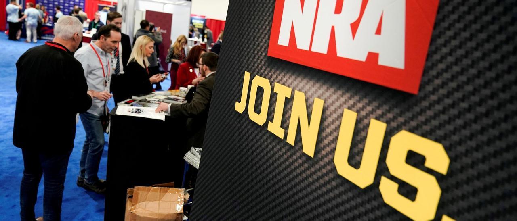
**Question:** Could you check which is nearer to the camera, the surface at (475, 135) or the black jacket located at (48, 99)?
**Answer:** The nearer one is the surface at (475, 135).

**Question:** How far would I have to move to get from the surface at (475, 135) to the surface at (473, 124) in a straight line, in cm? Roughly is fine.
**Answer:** Just about 5 cm.

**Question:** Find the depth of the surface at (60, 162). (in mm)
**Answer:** Depth: 4446 mm.

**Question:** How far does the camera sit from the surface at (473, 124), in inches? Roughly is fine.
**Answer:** Maybe 98 in.

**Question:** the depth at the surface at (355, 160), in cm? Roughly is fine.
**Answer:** The camera is 278 cm from the surface at (355, 160).

